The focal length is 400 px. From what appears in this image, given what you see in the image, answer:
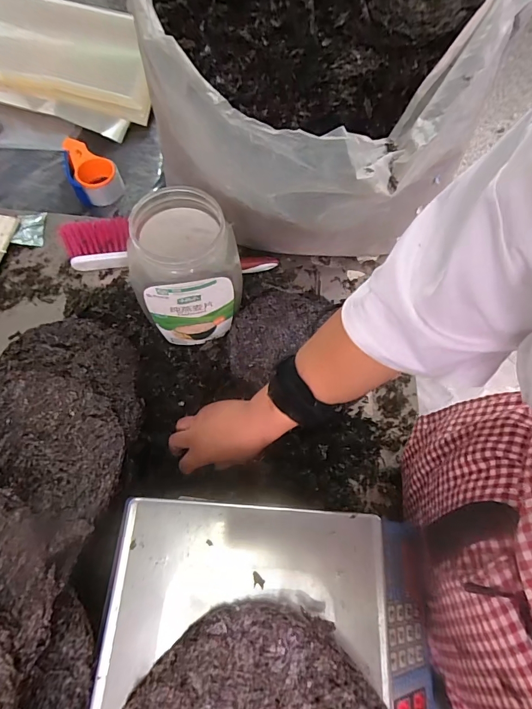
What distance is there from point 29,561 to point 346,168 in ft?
1.590

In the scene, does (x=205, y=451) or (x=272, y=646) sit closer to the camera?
(x=272, y=646)

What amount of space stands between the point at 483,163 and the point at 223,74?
1.673 ft

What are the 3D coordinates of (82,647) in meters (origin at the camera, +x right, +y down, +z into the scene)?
(-0.153, 0.243, 0.327)

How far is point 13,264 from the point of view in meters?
0.665

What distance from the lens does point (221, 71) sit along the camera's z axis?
588 mm

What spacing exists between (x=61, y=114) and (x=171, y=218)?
615 mm

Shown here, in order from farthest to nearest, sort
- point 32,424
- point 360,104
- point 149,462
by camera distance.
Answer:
point 360,104 → point 149,462 → point 32,424

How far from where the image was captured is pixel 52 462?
0.378m

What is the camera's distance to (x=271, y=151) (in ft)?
1.460

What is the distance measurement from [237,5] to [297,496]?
27.16 inches

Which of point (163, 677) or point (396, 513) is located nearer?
point (163, 677)

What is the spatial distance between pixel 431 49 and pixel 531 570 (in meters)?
0.617

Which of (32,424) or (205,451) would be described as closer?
(32,424)

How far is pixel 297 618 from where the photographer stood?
0.975 feet

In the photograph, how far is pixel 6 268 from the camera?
0.660 m

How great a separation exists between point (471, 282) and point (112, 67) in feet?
3.293

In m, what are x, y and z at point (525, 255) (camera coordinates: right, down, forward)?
(0.123, -0.047, 0.191)

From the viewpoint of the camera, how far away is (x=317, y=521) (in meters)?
0.358

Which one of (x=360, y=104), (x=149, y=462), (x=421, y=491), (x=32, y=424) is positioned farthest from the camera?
(x=360, y=104)

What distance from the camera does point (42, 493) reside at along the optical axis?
0.360 meters

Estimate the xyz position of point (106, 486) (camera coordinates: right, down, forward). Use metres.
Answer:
(-0.150, 0.124, 0.368)

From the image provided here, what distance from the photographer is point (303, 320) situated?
23.97 inches
